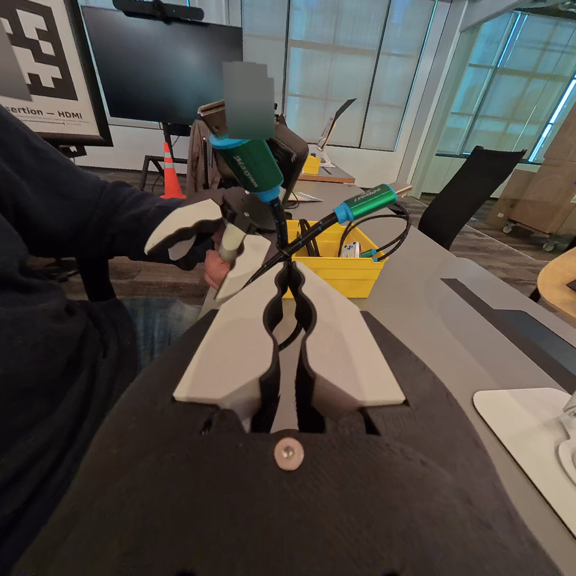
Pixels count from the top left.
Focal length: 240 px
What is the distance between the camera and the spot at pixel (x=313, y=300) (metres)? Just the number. 0.101
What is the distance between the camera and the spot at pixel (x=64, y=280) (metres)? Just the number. 1.653
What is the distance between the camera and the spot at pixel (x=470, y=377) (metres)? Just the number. 0.371
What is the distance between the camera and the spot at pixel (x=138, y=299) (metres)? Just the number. 0.460
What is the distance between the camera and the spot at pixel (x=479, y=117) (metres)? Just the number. 4.463
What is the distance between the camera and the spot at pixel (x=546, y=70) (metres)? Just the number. 4.058
